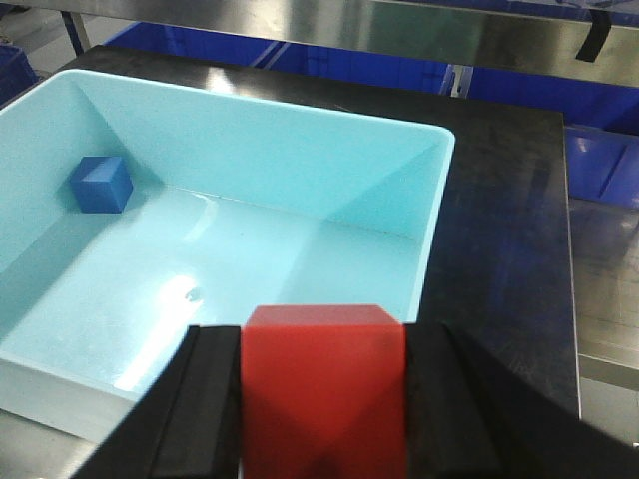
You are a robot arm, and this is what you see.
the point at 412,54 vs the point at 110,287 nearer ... The point at 110,287
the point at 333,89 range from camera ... 24.3 in
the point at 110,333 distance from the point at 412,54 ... 16.5 in
